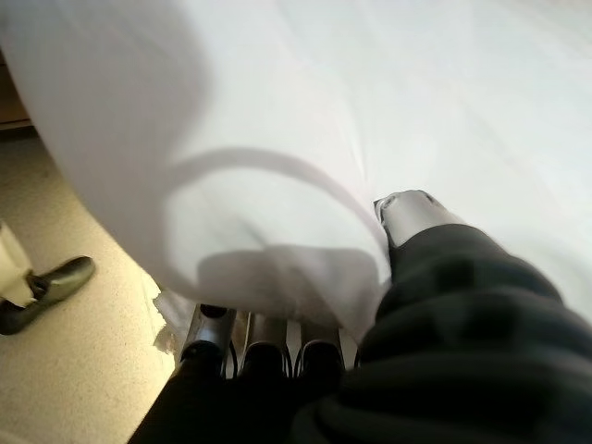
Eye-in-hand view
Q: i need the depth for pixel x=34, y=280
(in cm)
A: 53.7 cm
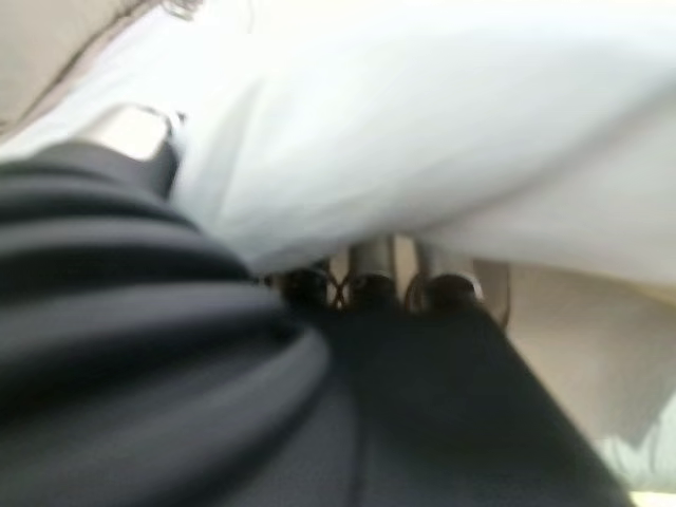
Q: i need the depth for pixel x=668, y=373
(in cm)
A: 26.6 cm
